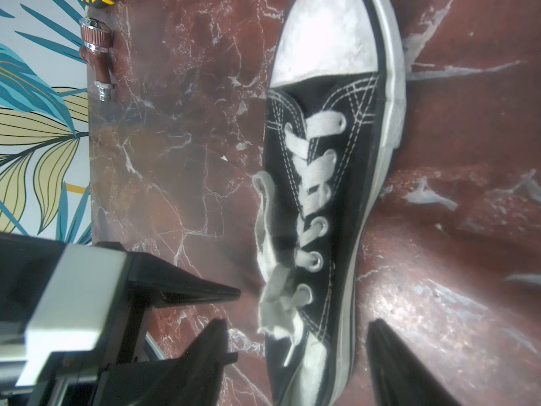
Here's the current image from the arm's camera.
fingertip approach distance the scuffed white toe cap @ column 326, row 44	7cm
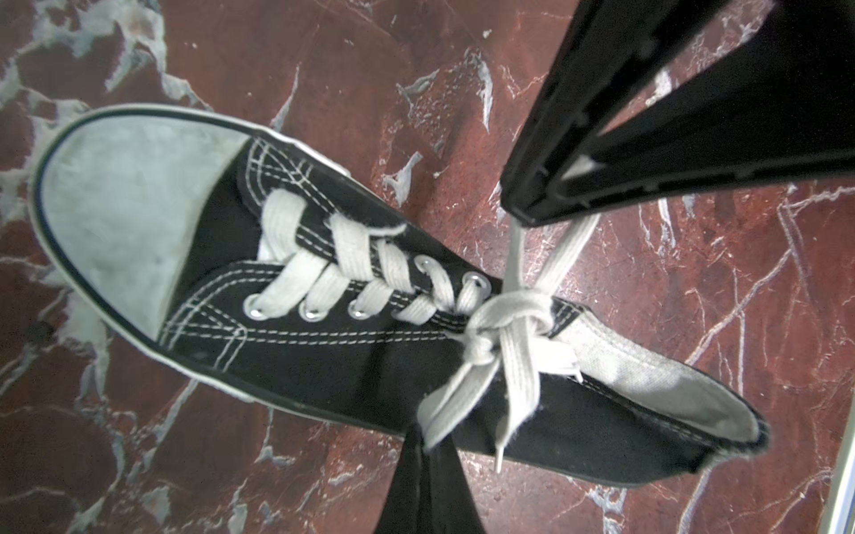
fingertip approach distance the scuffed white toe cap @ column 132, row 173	3cm
